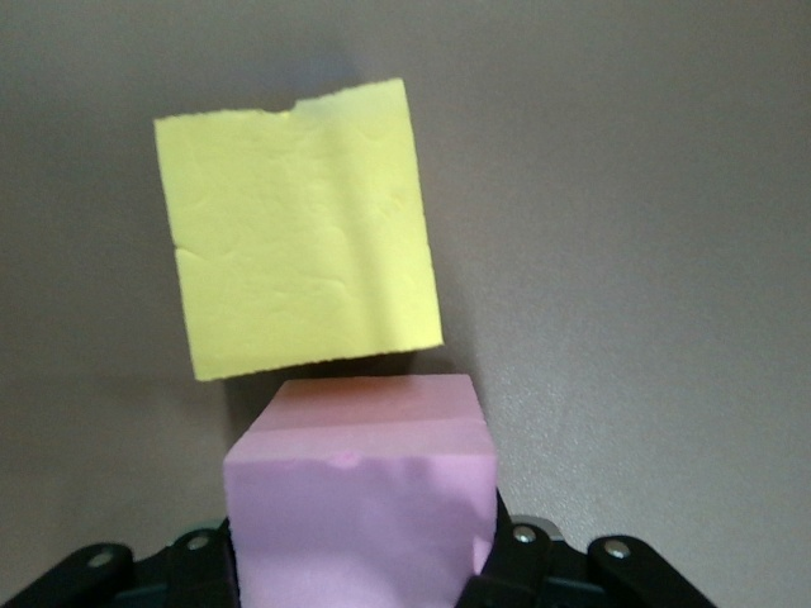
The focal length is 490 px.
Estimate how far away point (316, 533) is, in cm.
10.9
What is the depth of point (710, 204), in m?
0.175
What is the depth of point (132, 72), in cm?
16.8
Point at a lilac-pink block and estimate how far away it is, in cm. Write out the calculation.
Pixel: (361, 478)
Edges: (227, 491), (494, 491)
Size in the image = 494 - 227 = 267 px
Actual size ≈ 5.9 cm
Distance = focal length * actual size / size in the image = 490 * 5.9 / 267 = 10.8 cm
